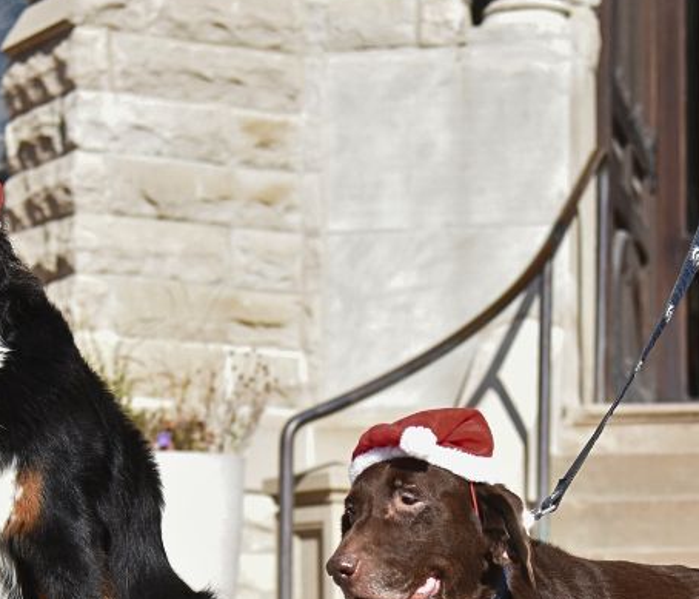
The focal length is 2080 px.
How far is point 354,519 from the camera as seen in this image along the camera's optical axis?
420 cm

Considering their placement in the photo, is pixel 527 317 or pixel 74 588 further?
pixel 527 317

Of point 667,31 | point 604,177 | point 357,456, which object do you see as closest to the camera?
point 357,456

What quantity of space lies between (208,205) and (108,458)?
17.1ft

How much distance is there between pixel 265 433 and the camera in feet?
31.4

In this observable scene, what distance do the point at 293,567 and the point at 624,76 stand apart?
3.70 meters

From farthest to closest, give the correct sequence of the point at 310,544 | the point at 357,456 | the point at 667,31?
1. the point at 667,31
2. the point at 310,544
3. the point at 357,456

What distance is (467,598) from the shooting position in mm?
4130

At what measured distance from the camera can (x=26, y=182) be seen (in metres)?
9.67

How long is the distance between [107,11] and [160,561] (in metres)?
5.26

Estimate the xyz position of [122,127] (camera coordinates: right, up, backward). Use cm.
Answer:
(-104, 79, -950)

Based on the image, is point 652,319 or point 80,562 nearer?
point 80,562

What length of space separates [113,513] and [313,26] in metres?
5.83

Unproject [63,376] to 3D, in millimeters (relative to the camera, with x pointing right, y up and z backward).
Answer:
(-620, -167, -4503)

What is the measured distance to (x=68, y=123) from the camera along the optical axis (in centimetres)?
944

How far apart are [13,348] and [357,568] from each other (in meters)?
0.97

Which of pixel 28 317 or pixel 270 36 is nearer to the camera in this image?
pixel 28 317

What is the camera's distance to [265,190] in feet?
32.3

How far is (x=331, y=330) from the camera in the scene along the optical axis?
392 inches

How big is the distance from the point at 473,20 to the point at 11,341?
6214 millimetres

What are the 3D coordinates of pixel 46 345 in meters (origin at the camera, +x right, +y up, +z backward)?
(-0.66, -0.10, -4.53)

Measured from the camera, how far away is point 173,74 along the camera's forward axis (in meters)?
9.66

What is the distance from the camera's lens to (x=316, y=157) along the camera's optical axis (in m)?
9.98
